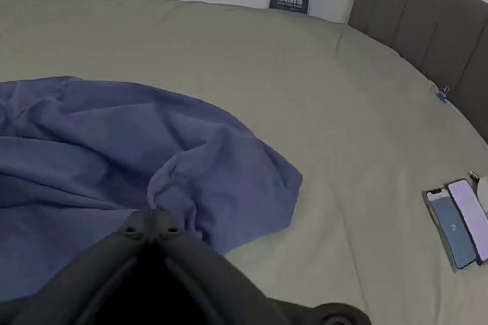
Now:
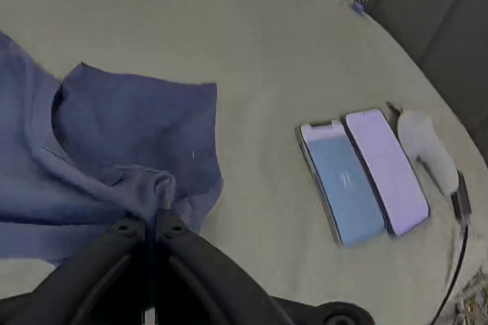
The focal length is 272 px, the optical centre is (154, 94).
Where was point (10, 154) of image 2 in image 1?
[273, 218]
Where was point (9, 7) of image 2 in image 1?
[180, 75]
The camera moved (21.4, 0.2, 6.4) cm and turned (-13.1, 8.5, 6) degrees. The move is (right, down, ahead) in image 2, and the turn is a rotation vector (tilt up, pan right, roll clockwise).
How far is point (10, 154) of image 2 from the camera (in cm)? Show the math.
In image 1: (273, 218)
Lens distortion: too large to triangulate
Depth ≈ 21.1 cm
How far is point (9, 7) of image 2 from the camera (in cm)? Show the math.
In image 1: (180, 75)
Lens distortion: too large to triangulate
Depth ≈ 41.2 cm
